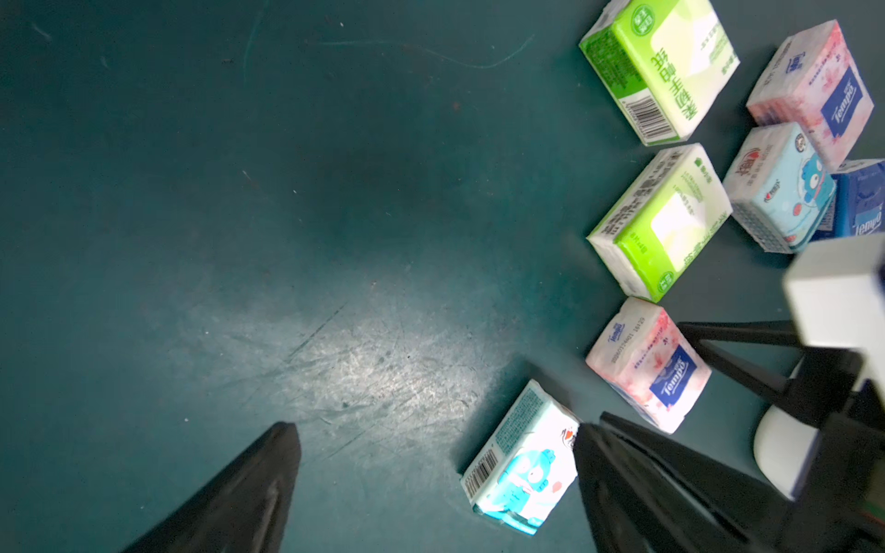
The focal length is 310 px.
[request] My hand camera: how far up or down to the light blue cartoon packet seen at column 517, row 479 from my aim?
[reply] Down by 3.5 inches.
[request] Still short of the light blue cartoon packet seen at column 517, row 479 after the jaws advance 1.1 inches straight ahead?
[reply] Yes.
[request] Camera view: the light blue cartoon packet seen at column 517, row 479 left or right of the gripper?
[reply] Right.
